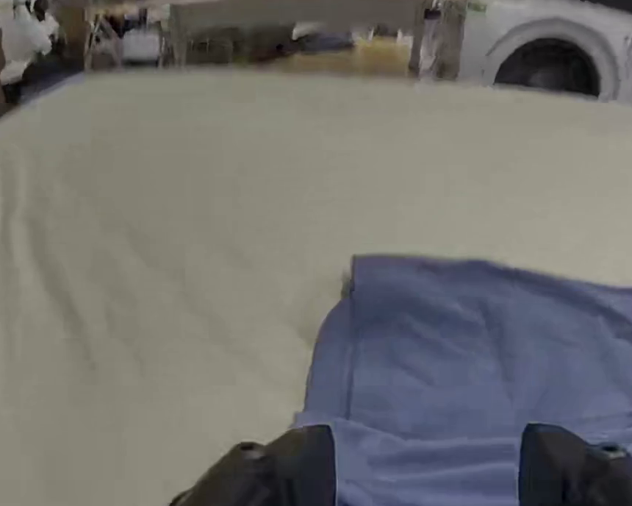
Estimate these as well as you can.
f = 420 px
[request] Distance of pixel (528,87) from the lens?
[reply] 107.2 cm
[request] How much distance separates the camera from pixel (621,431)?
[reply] 19.8 cm
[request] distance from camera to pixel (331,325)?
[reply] 29.5 cm
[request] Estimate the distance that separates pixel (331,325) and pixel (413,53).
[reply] 112.2 cm
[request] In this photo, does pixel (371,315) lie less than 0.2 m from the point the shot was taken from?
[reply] no
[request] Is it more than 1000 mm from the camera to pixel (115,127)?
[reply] no
